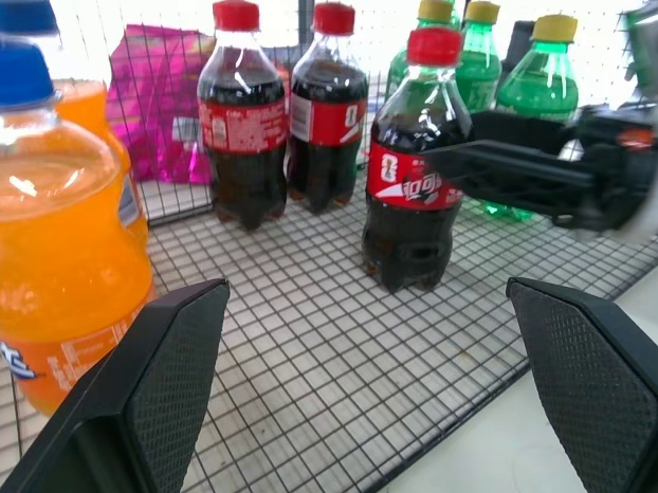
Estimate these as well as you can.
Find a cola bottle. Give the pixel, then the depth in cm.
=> (415, 169), 23.3 centimeters
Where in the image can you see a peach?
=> no peach in view
